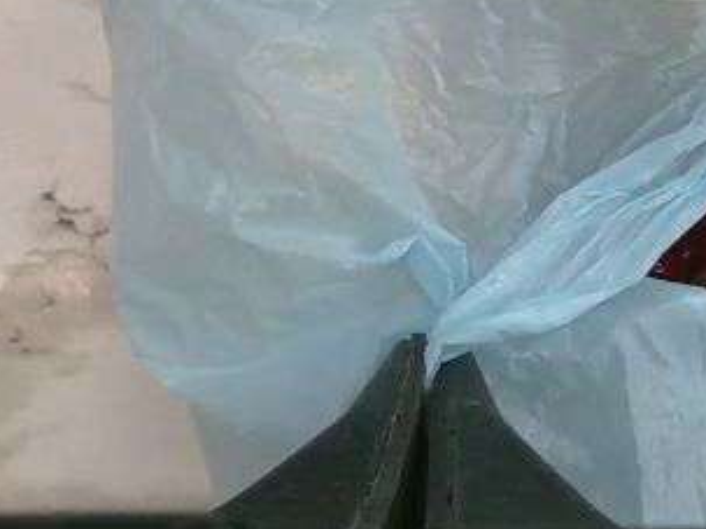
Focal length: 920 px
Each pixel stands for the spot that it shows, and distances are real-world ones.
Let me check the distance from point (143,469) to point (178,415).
~20 mm
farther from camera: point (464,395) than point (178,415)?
no
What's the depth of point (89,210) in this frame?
~312 mm
